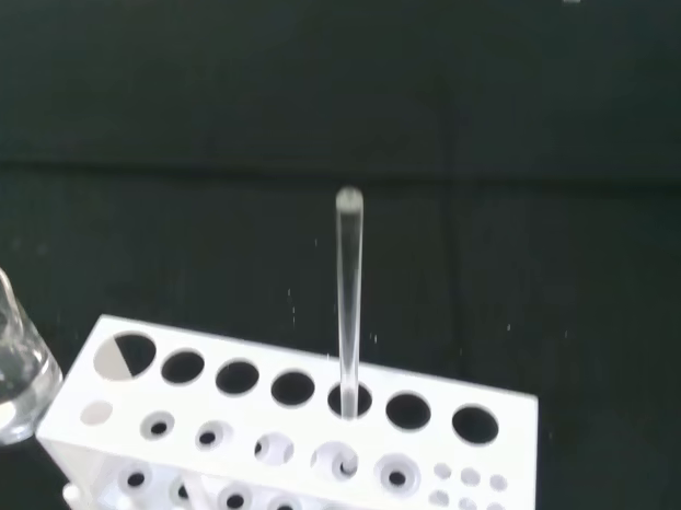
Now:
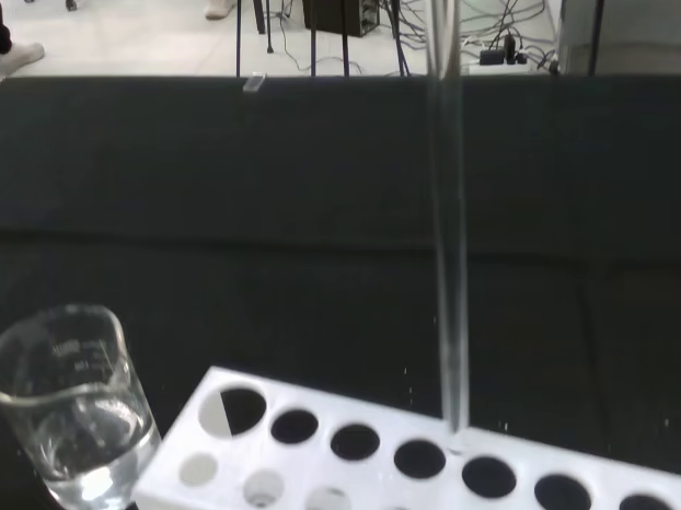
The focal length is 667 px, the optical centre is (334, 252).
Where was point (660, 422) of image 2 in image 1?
[502, 327]
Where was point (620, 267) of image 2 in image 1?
[481, 184]
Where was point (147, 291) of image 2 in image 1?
[32, 219]
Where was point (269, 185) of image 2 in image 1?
[152, 99]
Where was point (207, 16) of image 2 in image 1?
out of view
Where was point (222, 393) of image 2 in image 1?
[115, 339]
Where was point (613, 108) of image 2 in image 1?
[488, 16]
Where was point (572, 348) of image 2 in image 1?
[434, 263]
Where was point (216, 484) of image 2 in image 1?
[114, 420]
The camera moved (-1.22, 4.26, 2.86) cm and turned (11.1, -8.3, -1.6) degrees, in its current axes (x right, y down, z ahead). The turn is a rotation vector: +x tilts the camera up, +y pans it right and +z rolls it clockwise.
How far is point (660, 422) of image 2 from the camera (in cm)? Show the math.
In image 1: (502, 327)
Lens distortion: small
Corrected for the turn = (502, 327) rotated by (-11.1, 8.3, 1.6) degrees = (615, 477)
Shift in y = 477 - 422 = 55 px
Pixels from centre = 477 - 252 = 225 px
Depth = (focal length * move down - pixels from centre * move ahead) / shift = (667 * 4.26 - 225 * 2.86) / 55 = (2841.42 - 643.5) / 55 = 2197.92 / 55 = 40.0 cm
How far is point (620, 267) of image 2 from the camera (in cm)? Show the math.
In image 1: (481, 184)
Lens distortion: small
Corrected for the turn = (481, 184) rotated by (-11.1, 8.3, 1.6) degrees = (587, 319)
Shift in y = 319 - 267 = 52 px
Pixels from centre = 319 - 252 = 67 px
Depth = (focal length * move down - pixels from centre * move ahead) / shift = (667 * 4.26 - 67 * 2.86) / 52 = (2841.42 - 191.62) / 52 = 2649.8 / 52 = 51.0 cm
